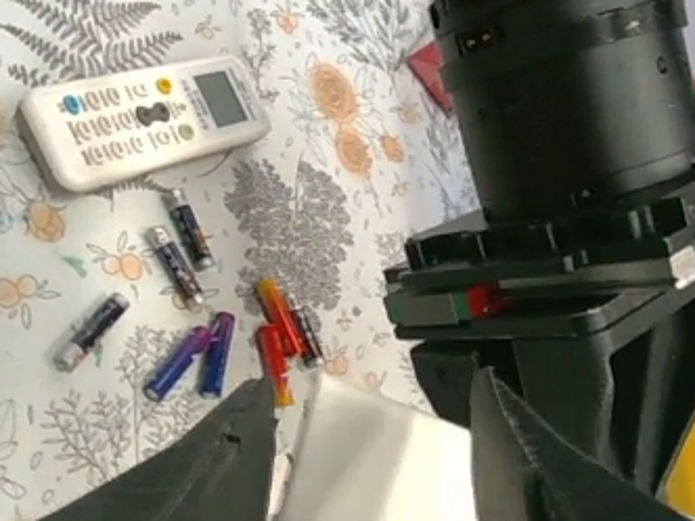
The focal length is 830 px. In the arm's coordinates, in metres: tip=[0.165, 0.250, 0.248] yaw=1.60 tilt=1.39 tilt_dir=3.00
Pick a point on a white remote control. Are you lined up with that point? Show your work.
White remote control: pixel (101, 132)
Spot straight below the gripper: (359, 399)
Offset right in the image ~ 0.017 m, ignoring height (the point only appears left of the landing spot because of the viewpoint)
Offset up in the image ~ 0.178 m
Image right, in the arm's axes = (cos(yaw), sin(yaw)) = (cos(1.60), sin(1.60)) = (-0.029, 1.000)
Image up, in the arm's axes = (-sin(yaw), cos(yaw)) = (-1.000, -0.029)
Move = offset right * image right + offset up * image up = 0.017 * (-0.029, 1.000) + 0.178 * (-1.000, -0.029) = (-0.178, 0.012) m
Target = tip + move = (0.165, 0.250) + (-0.178, 0.012) = (-0.013, 0.262) m
Distance to move = sqrt((-0.178)**2 + 0.012**2) = 0.178 m
Lined up (within 0.02 m)? 0.178 >= 0.02, so no
